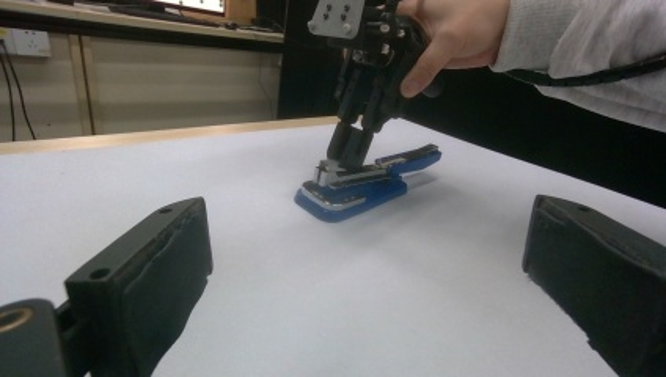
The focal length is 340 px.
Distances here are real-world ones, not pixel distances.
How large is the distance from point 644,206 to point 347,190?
0.484 metres

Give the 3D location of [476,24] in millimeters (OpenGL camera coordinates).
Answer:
(124, 142, -292)

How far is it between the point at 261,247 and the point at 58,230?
5.64 inches

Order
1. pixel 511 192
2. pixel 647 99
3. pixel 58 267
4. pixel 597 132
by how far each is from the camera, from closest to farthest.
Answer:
pixel 58 267 → pixel 647 99 → pixel 511 192 → pixel 597 132

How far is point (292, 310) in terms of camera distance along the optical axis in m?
0.212

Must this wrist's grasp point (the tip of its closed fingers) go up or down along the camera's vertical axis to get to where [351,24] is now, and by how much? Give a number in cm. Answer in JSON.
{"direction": "up", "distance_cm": 13.1}

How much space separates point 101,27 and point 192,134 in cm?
104.3

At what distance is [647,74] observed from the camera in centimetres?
27.0

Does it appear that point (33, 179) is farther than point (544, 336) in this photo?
Yes

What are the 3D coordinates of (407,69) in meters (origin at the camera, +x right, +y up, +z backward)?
(0.064, 0.102, -0.292)

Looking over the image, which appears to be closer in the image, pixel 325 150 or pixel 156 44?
pixel 325 150

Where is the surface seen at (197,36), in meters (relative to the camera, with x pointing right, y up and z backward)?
(-0.562, 0.627, -1.400)

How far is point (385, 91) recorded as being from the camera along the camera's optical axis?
29.7cm

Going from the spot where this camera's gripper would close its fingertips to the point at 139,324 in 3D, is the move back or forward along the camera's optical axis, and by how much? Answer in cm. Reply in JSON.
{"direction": "back", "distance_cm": 5.2}

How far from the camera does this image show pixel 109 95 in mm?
1306

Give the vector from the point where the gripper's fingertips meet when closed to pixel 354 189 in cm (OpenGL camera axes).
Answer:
(1.1, 0.7, -22.7)

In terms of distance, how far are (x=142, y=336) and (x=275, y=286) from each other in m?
0.170

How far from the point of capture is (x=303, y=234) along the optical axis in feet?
0.941

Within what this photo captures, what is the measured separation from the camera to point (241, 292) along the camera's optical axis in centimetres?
21.7

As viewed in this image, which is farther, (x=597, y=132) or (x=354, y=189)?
(x=597, y=132)

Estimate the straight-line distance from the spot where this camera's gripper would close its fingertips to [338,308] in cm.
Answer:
12.6

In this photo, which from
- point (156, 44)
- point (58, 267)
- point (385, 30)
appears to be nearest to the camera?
point (58, 267)

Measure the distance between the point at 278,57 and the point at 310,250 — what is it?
162.7 centimetres

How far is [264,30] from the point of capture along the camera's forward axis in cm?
162.5

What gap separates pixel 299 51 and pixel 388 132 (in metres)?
1.026

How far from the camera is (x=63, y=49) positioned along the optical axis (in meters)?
1.169

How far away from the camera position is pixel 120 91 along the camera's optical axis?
132.8 centimetres
